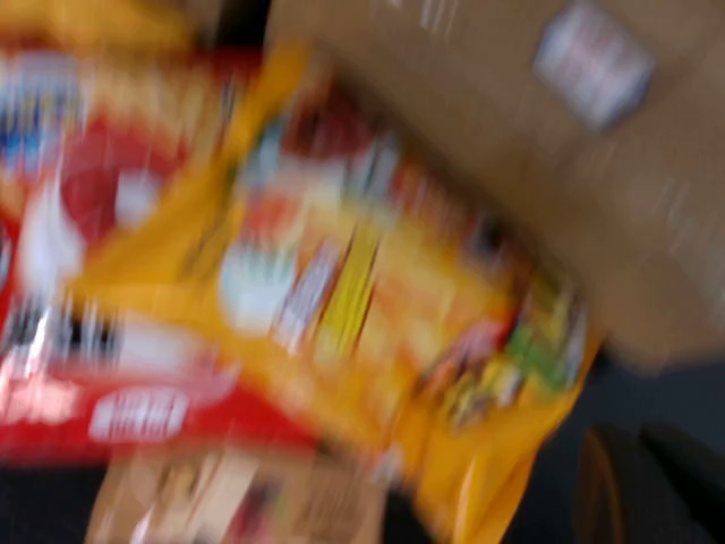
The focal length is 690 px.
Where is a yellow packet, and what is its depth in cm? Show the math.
Pixel: (414, 348)
Edges: (186, 172), (560, 420)
Span in the image = √((560 - 186)² + (420 - 172)²) = 449 px
Actual span ≈ 18.7 cm
Depth = focal length × actual span / span in the image = 690 × 18.7 / 449 = 28.7 cm
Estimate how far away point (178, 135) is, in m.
0.297
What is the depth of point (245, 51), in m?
0.352
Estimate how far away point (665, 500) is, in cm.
8.9
